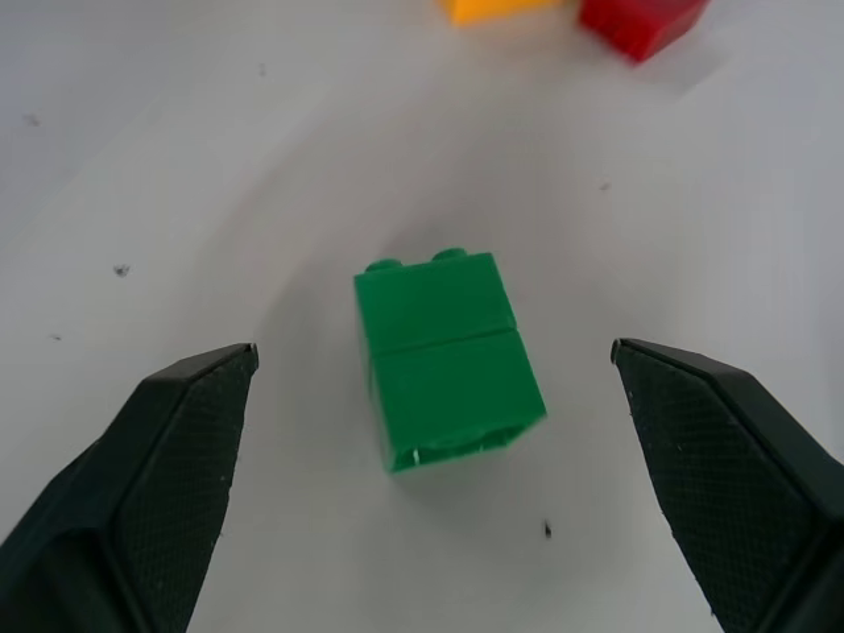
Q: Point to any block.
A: (446, 358)
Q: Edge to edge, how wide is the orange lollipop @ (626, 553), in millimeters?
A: Not visible.
